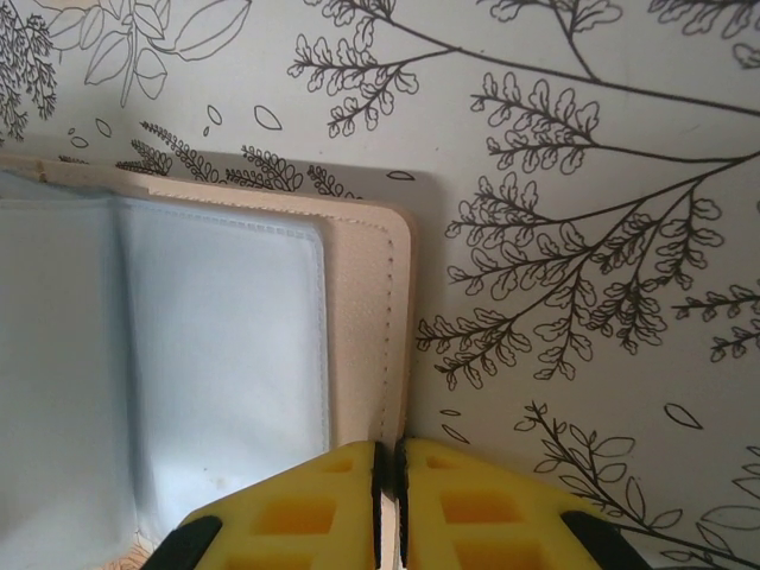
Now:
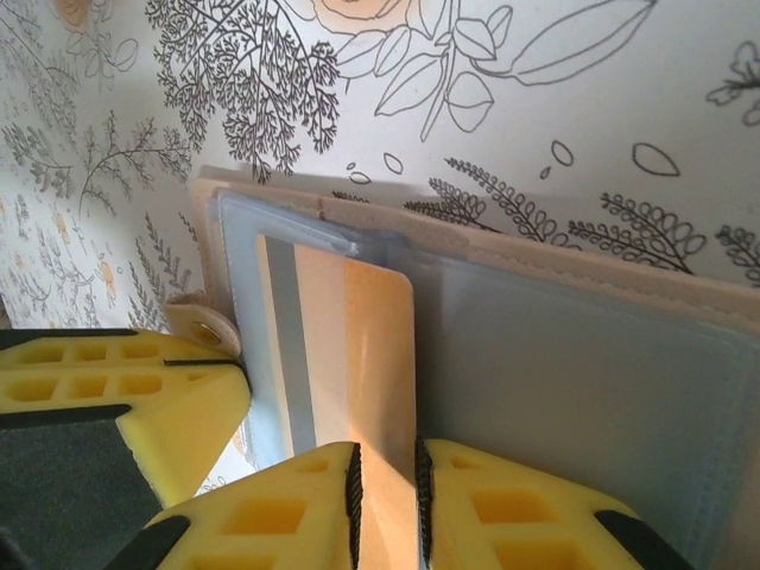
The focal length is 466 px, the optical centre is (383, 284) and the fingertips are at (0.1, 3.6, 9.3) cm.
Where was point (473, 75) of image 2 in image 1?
[150, 51]
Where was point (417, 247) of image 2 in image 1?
[120, 199]
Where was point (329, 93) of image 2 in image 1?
[46, 63]
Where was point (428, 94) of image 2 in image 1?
[121, 66]
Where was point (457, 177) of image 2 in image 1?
[150, 138]
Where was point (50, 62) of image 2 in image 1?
out of view
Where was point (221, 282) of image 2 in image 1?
out of view
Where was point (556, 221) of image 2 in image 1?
[218, 170]
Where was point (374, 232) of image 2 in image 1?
[86, 189]
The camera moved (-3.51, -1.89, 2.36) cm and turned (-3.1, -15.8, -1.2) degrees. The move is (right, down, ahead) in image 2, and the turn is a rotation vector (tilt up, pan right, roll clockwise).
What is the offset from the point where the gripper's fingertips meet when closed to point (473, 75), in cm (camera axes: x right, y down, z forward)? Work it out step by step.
In image 1: (150, 51)
Lens distortion: small
Without the rotation = (150, 51) rotated by (3.1, 15.8, 1.2) degrees = (295, 38)
Disparity in x = 295 - 473 = -178 px
Pixels from centre = 295 - 383 = -88 px
Depth = (focal length · move right - pixels from centre · move ahead) / disparity = (466 · (-3.51) - (-88) · 2.36) / (-178) = (-1635.66 - (-207.68)) / (-178) = -1427.98 / (-178) = 8.0 cm
Right of the camera = (x - centre x) · depth / focal length = (473 - 383) · 8.0 / 466 = 1.5 cm
Down from the camera = (y - centre y) · depth / focal length = (75 - 284) · 8.0 / 466 = -3.6 cm
From the fingertips = (right, down, depth) - fingertips = (1.5, -3.6, 8.0) - (0.1, 3.6, 9.3) = (1.4, -7.2, -1.3) cm
Between the fingers? no
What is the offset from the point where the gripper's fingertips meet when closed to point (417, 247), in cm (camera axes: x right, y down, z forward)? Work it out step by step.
In image 1: (120, 199)
Lens distortion: small
Without the rotation = (120, 199) rotated by (3.1, 15.8, 1.2) degrees = (270, 179)
Disparity in x = 270 - 417 = -147 px
Pixels from centre = 270 - 383 = -113 px
Depth = (focal length · move right - pixels from centre · move ahead) / disparity = (466 · (-3.51) - (-113) · 2.36) / (-147) = (-1635.66 - (-266.68)) / (-147) = -1368.98 / (-147) = 9.3 cm
Right of the camera = (x - centre x) · depth / focal length = (417 - 383) · 9.3 / 466 = 0.7 cm
Down from the camera = (y - centre y) · depth / focal length = (247 - 284) · 9.3 / 466 = -0.7 cm
From the fingertips = (right, down, depth) - fingertips = (0.7, -0.7, 9.3) - (0.1, 3.6, 9.3) = (0.6, -4.3, 0.0) cm
Between the fingers? no
